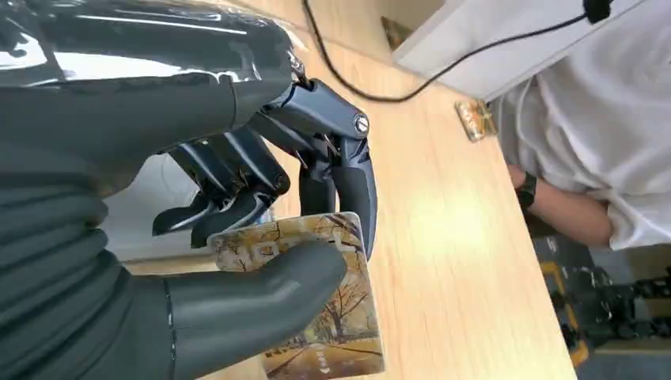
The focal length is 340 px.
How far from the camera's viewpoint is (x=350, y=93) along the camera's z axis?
0.333 metres

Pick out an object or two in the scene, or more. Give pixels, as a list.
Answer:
- card [346,321]
- wooden table [460,246]

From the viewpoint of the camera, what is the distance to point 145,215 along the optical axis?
0.200 metres

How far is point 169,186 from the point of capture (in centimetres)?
21.3

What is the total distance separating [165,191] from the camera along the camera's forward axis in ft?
0.690

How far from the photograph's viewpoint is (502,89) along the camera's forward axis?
1.676 ft

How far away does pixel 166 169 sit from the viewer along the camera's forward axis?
214 mm

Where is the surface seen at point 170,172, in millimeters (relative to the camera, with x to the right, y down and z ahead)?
(-109, -12, 215)

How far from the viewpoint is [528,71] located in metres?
0.478

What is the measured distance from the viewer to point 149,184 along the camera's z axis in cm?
20.6
